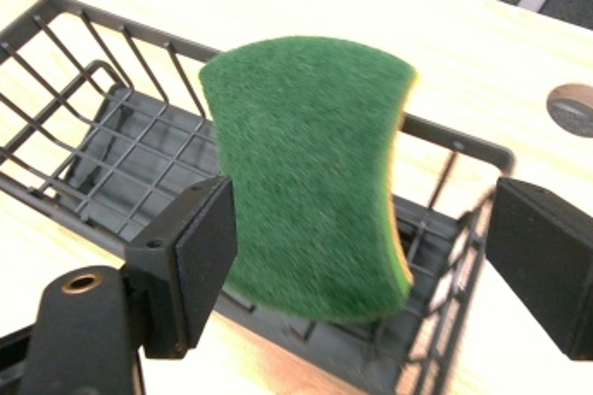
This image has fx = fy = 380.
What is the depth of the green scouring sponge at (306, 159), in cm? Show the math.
Actual size ≈ 9.8 cm
Edge pixels: (306, 37), (306, 316)
Size in pixels = 316 - 37 = 279 px
Distance from the camera = focal length * actual size / size in pixels = 380 * 9.8 / 279 = 13.3 cm
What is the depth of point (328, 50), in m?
0.124
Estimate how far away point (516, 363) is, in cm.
19.4
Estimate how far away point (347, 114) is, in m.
0.123
